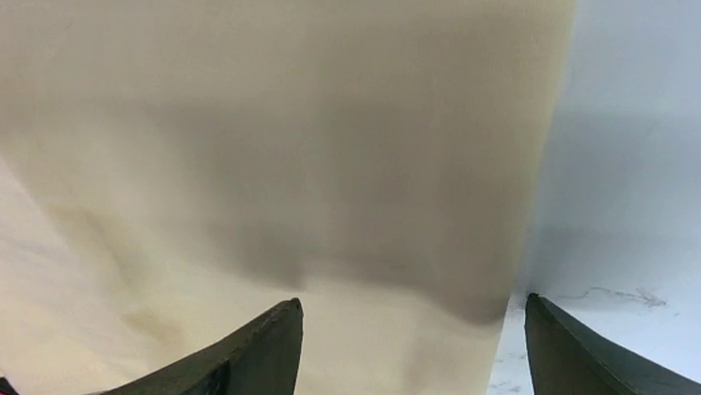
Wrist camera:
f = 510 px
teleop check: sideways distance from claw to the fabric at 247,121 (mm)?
My estimate is 40 mm left.
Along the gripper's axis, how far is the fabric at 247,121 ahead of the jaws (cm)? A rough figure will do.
Looks like 2 cm.
